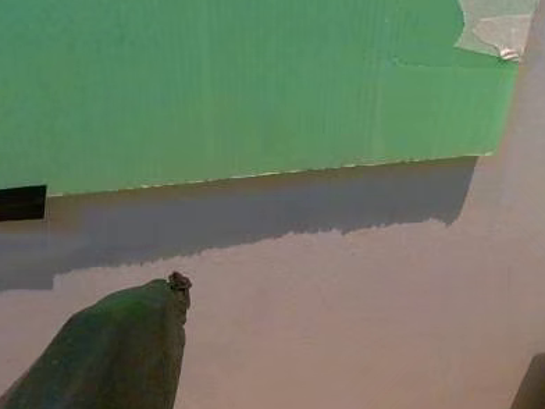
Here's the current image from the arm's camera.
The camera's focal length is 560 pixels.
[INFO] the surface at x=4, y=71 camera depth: 22.6 cm
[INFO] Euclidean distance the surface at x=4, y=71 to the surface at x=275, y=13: 10.6 cm
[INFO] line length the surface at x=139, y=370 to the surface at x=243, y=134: 19.2 cm
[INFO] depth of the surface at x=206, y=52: 23.7 cm
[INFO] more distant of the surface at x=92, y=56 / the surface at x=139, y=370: the surface at x=92, y=56
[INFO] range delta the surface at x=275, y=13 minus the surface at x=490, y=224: -12.4 cm
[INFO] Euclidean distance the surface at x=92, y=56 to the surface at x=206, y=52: 4.3 cm
